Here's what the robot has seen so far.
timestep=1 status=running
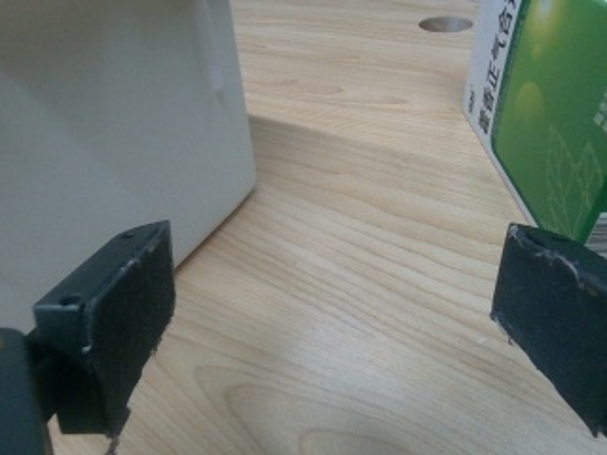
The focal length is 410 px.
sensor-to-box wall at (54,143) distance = 4.5 inches.
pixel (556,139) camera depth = 6.3 inches.
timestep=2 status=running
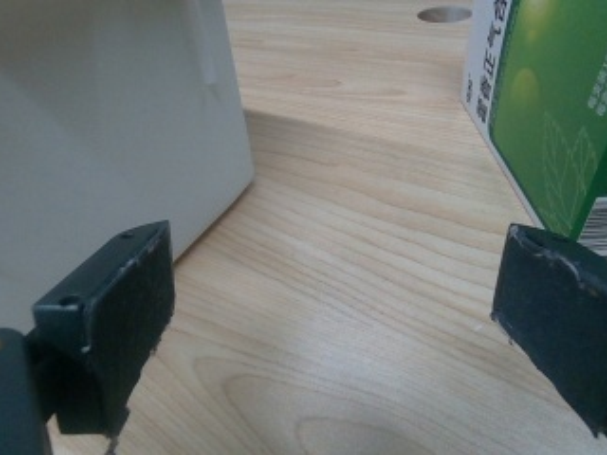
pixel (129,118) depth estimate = 5.5 inches.
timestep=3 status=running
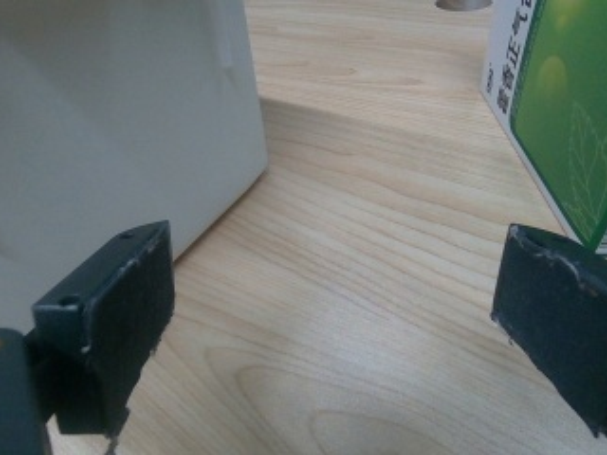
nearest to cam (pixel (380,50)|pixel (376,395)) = Pixel (376,395).
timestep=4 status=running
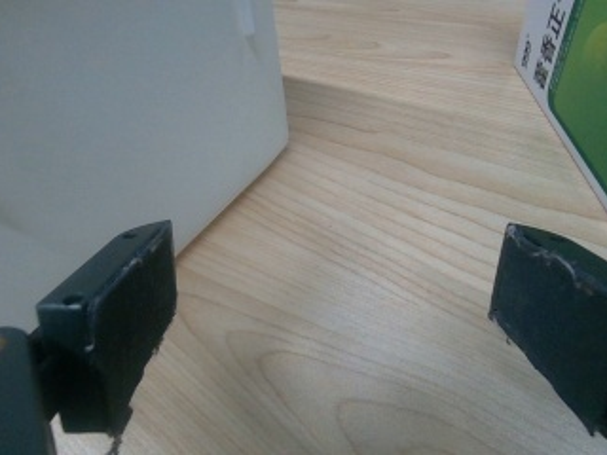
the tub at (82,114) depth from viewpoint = 4.3 inches.
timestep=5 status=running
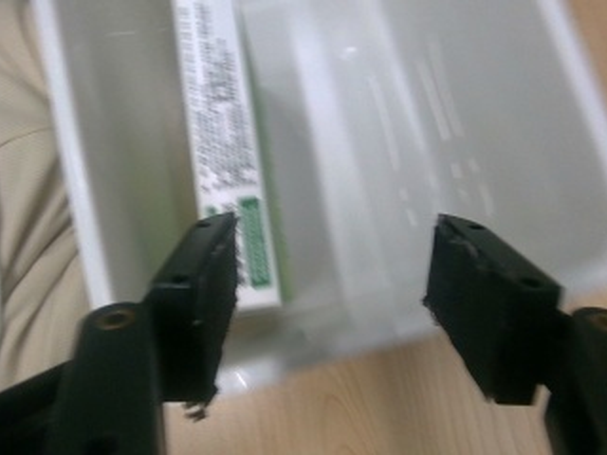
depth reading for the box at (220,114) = 6.3 inches.
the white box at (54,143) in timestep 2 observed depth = 4.7 inches.
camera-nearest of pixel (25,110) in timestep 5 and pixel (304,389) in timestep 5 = Pixel (304,389) in timestep 5.
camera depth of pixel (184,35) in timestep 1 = 5.6 inches.
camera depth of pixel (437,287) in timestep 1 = 6.6 inches.
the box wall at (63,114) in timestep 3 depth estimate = 4.5 inches.
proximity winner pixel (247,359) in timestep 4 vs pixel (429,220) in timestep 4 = Pixel (247,359) in timestep 4.
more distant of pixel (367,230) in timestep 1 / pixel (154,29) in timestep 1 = Pixel (367,230) in timestep 1.
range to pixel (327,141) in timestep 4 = 8.5 inches.
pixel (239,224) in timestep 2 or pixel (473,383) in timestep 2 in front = Pixel (473,383) in timestep 2.
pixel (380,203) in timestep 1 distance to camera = 8.3 inches.
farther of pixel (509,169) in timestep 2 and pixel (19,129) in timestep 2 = Pixel (509,169) in timestep 2.
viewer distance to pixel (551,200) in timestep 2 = 6.6 inches.
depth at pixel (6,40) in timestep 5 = 13.1 inches.
